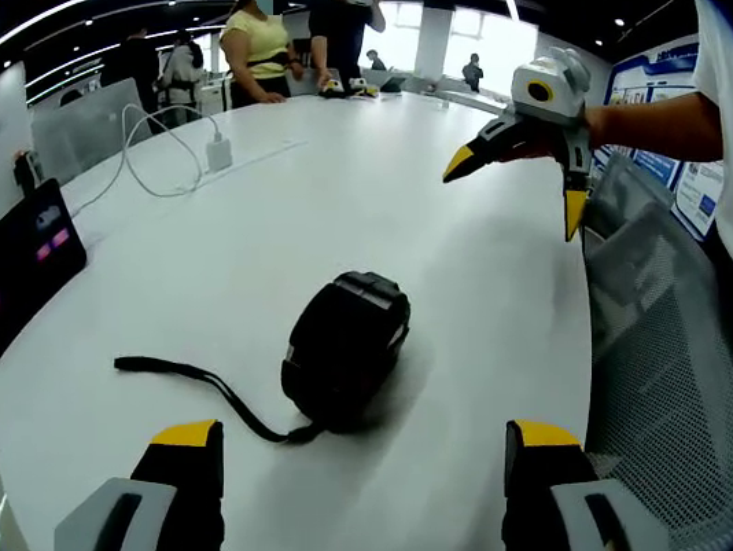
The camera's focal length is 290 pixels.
How much distance separates the camera from point (139,349)? A rough figure will do. -> Approximately 7 inches.
What's the distance to point (205,265) from the camera position? A rough figure will do. -> Around 11 inches.
Say the depth of point (372,102). A rough figure will do. -> 46 inches from the camera.
Say how far point (319,223) is from point (588,282). A rough figure will do. -> About 16 inches.
Measure point (372,102) to point (205,265), straight line. A rough figure will do. -> Close to 47 inches.
Between point (227,311) and point (319,223), what's closest to the camera? -> I'd say point (227,311).
